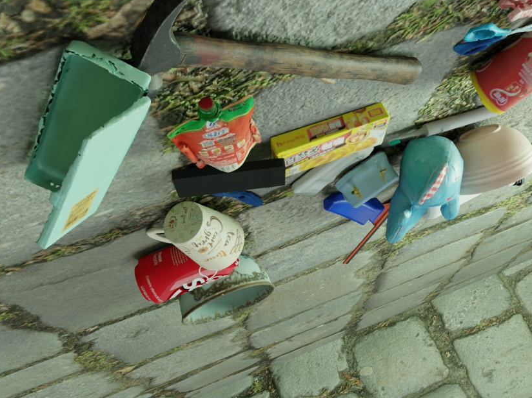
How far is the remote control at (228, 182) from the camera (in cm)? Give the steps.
Edges: (172, 182), (285, 170)
Physical size parallel to the image plane ≈ 13.8 cm
Size in pixels = √((285 − 172)² + (182 − 170)²) = 114 px
Focal length ≈ 590 px
Depth = focal length × physical size ÷ size in pixels = 590 × 13.8 ÷ 114 = 71.4 cm
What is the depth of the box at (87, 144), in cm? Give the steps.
Edges: (110, 55), (44, 249)
Physical size parallel to the image plane ≈ 17.0 cm
Size in pixels = √((110 − 44)² + (249 − 55)²) = 205 px
Depth = focal length × physical size ÷ size in pixels = 590 × 17.0 ÷ 205 = 48.9 cm
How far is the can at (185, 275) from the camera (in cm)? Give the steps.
Edges: (145, 299), (237, 260)
Physical size parallel to the image plane ≈ 15.0 cm
Size in pixels = √((237 − 145)² + (299 − 260)²) = 100 px
Depth = focal length × physical size ÷ size in pixels = 590 × 15.0 ÷ 100 = 88.5 cm
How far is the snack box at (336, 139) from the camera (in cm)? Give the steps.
Edges: (272, 156), (389, 117)
Physical size parallel to the image plane ≈ 15.8 cm
Size in pixels = √((389 − 272)² + (156 − 117)²) = 123 px
Depth = focal length × physical size ÷ size in pixels = 590 × 15.8 ÷ 123 = 75.8 cm
